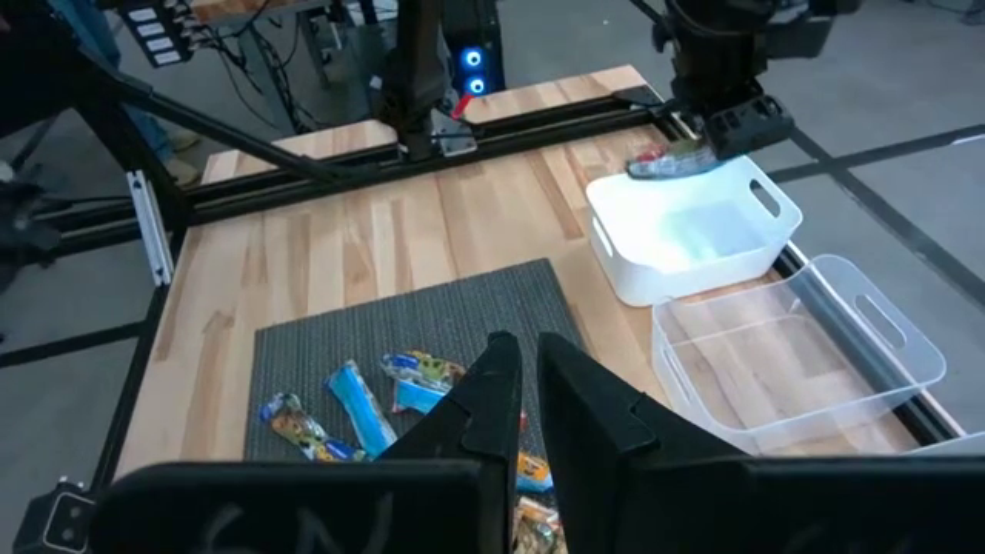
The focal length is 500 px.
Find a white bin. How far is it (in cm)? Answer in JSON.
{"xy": [791, 356], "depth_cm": 48.8}
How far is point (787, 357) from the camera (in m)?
0.487
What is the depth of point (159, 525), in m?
0.034
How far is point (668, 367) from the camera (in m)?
0.447
